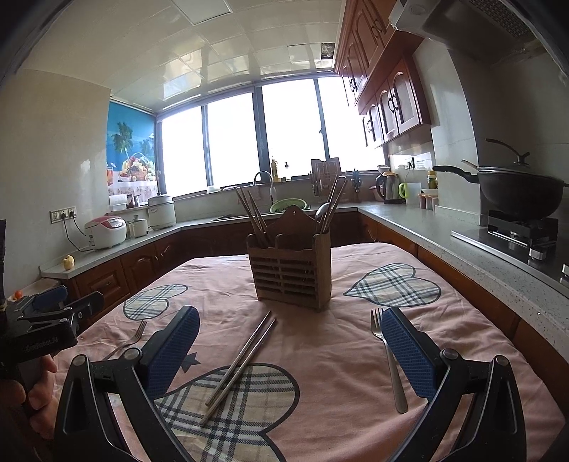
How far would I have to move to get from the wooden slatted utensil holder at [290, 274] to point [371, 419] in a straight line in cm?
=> It comes to 25.8 cm.
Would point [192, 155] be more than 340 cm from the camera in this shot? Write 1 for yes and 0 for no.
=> 0
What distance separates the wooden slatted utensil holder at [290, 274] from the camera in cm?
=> It's about 36.3 cm away.
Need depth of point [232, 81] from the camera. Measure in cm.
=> 177.7 cm or so.
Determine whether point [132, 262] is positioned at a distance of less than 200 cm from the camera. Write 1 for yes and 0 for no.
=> 1
